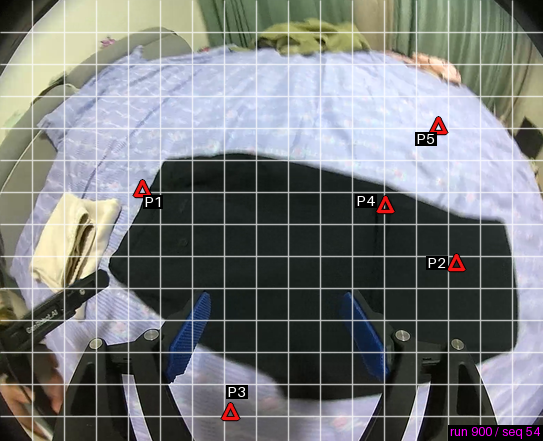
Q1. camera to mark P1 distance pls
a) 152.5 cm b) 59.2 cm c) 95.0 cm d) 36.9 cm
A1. d

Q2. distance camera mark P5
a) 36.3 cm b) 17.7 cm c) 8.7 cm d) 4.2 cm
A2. a

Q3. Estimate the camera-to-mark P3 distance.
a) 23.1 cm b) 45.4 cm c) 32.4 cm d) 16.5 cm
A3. d

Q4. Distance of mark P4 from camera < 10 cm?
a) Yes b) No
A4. b

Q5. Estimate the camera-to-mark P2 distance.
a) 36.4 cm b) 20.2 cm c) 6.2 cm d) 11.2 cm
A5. b

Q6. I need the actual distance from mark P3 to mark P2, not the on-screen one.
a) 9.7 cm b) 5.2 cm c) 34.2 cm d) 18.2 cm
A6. c

